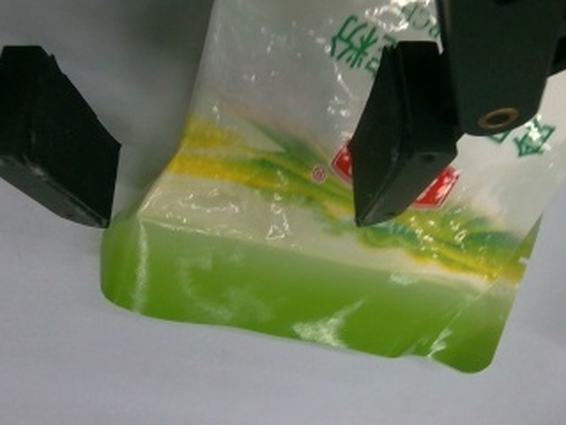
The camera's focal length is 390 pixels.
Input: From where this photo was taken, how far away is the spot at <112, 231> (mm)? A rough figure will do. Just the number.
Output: 99
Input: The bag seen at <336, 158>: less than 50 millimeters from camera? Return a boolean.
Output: False
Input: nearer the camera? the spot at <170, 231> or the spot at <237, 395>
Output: spot at <170, 231>
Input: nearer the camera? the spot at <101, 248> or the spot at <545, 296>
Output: spot at <101, 248>
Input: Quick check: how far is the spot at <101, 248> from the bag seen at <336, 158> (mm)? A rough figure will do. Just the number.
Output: 77
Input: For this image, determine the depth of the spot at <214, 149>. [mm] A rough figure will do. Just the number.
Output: 101
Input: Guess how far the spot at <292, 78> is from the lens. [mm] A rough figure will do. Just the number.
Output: 116
